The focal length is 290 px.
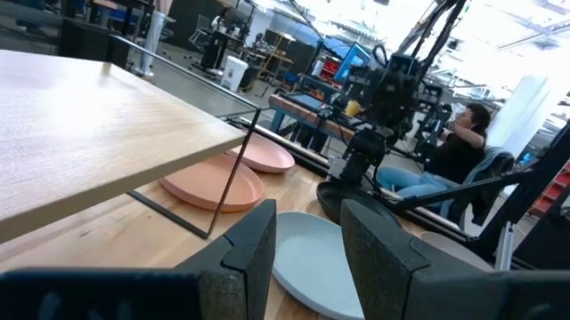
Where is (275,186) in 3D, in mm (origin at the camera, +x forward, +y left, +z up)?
(593, 23, -50)

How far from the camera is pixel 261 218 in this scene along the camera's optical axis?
0.282 ft

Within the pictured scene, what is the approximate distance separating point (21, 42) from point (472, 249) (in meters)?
3.841

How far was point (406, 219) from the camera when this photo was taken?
0.740 m

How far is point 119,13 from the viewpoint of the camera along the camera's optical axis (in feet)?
12.467

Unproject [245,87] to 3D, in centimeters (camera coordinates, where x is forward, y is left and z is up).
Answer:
(451.7, 65.1, 116.5)

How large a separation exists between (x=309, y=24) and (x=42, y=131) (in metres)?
4.805

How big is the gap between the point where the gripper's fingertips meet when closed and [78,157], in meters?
0.130

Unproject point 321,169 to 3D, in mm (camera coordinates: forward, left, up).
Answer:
(778, -94, -18)

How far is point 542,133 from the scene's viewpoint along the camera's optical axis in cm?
334.3

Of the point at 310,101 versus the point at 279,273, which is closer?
the point at 279,273

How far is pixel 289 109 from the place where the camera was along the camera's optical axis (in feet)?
5.949

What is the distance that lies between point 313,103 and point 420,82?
149.7 centimetres

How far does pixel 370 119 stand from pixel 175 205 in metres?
0.468

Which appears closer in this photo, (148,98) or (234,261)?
(234,261)

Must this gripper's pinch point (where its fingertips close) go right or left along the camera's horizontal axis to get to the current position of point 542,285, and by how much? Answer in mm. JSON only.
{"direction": "right", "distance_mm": 22}

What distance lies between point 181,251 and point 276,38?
4691 millimetres

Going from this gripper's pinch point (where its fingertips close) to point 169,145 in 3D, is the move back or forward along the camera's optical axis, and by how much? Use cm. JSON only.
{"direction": "forward", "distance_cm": 10.3}

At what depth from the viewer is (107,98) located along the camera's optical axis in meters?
0.244

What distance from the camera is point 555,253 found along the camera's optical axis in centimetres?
244.6

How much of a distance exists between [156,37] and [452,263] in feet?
16.055

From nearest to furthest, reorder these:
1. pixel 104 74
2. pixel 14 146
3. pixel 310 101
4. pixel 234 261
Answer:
1. pixel 234 261
2. pixel 14 146
3. pixel 104 74
4. pixel 310 101

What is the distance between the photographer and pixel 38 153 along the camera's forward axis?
143 millimetres

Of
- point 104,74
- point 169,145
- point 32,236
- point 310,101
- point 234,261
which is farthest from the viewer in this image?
point 310,101

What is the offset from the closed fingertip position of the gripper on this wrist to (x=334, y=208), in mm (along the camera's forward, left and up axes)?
(490, -90, -76)

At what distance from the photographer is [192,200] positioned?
40.9 cm
